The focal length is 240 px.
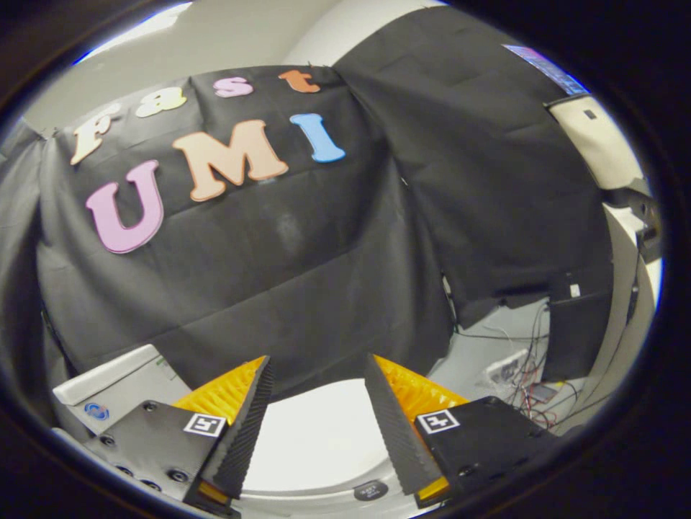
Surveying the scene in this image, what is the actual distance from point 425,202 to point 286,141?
0.666m

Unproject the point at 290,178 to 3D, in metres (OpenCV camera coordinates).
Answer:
(-0.175, -0.307, 0.719)

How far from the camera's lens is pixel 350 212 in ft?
2.681

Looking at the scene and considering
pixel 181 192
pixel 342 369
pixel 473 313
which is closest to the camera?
pixel 181 192

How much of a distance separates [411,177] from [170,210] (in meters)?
0.985

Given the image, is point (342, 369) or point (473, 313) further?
point (473, 313)

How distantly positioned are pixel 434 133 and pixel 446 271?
2.427 ft

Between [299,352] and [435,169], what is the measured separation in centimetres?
101.3

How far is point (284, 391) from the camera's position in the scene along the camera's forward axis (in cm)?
60.1

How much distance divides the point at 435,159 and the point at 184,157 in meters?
1.004

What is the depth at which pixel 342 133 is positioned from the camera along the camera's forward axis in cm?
86.4

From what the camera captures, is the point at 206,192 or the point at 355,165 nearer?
the point at 206,192

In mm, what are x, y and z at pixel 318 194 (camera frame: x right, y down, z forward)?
(-87, -249, 761)

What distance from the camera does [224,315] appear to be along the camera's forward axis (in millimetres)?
569

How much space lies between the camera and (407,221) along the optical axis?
0.936 metres

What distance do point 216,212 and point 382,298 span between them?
25.13 inches

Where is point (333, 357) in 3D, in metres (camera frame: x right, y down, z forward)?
(-0.033, 0.363, 0.700)

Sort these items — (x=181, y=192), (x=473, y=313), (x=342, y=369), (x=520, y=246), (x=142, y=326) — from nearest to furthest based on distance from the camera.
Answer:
(x=142, y=326) < (x=181, y=192) < (x=342, y=369) < (x=520, y=246) < (x=473, y=313)

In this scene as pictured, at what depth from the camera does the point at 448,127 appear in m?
0.831

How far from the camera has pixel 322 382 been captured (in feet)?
2.184

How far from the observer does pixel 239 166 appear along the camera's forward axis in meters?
0.628

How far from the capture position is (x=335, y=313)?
2.406 ft

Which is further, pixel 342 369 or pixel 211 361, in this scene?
pixel 342 369
